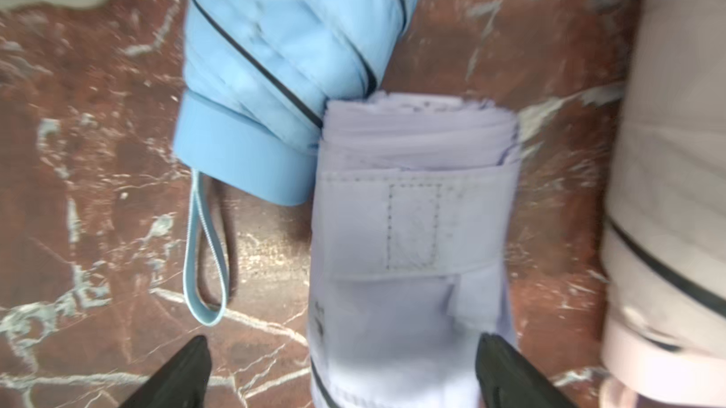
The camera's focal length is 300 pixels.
The TCP must translate sideways to align with the blue umbrella at (295, 30), by 1.5 centimetres to the left.
To be level with the pink umbrella at (690, 147), the gripper must still advance 2.1 centimetres.
Measured along the approach axis, the fingertips are short of the blue umbrella at (295, 30) by 3.2 centimetres.
The lateral offset of the pink umbrella at (690, 147) from the gripper fingertips is 10.0 centimetres to the right.
